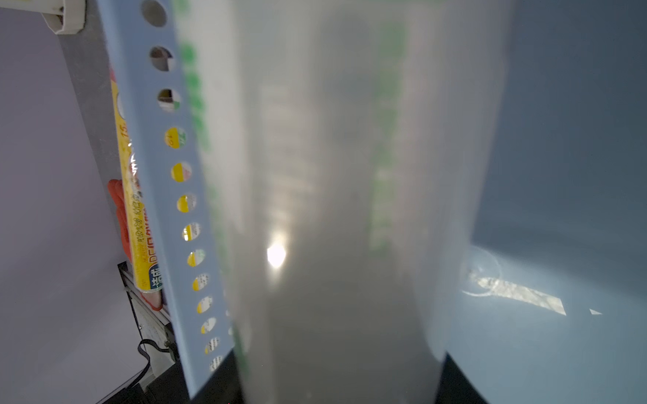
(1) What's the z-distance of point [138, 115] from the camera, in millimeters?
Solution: 100 mm.
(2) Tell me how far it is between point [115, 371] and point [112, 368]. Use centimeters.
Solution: 1.5 cm.
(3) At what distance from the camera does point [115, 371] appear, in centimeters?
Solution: 65.4 cm.
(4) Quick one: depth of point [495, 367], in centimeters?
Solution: 12.3 cm.
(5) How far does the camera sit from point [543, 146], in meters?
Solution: 0.087 m.
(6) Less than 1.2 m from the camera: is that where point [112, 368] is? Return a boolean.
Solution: True
